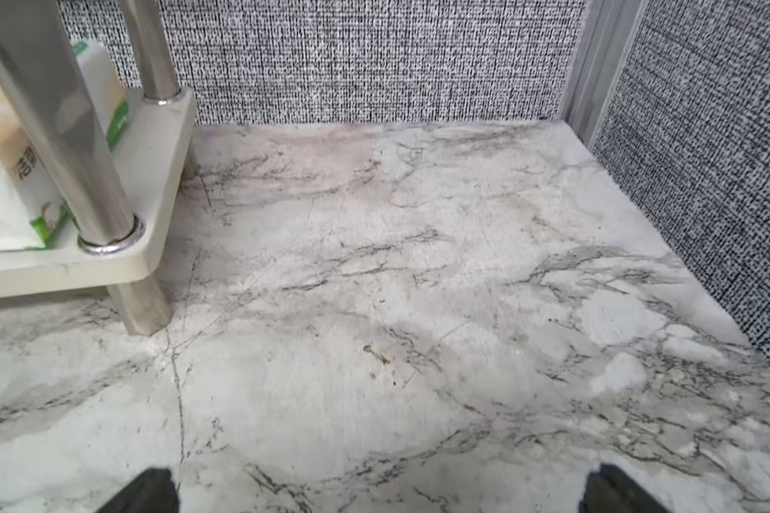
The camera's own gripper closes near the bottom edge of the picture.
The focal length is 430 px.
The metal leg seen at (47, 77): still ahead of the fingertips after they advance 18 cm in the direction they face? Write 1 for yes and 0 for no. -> 0
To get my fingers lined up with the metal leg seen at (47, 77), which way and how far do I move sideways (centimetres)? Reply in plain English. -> 13.3 cm to the left.
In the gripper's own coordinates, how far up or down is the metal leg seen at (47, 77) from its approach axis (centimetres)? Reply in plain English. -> 6.9 cm up in the tool frame.
